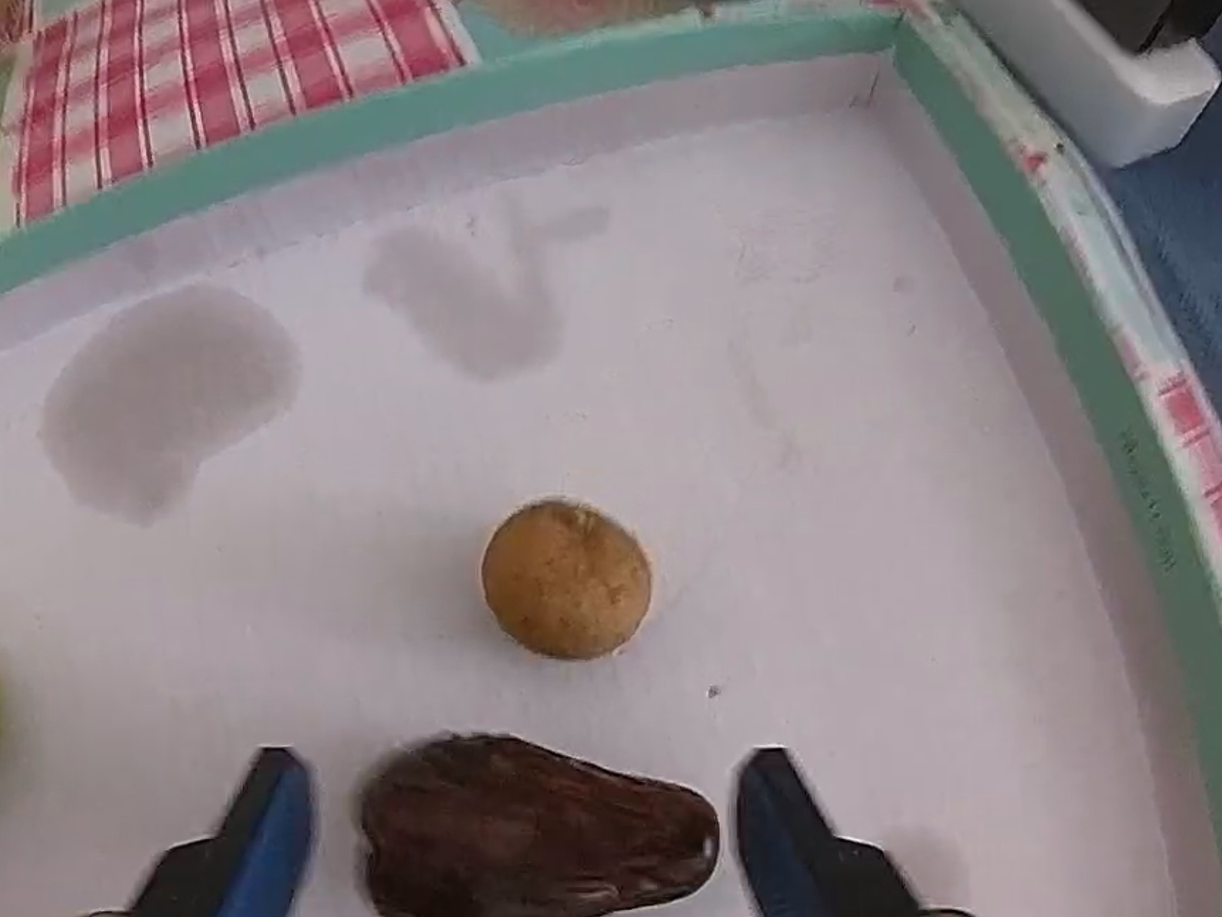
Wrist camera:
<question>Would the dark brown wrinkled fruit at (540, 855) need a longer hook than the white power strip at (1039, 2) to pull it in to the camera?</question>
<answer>No</answer>
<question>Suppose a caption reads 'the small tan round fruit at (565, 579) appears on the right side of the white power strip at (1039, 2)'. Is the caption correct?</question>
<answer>No</answer>
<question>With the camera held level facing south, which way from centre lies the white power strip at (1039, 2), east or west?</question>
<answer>West</answer>
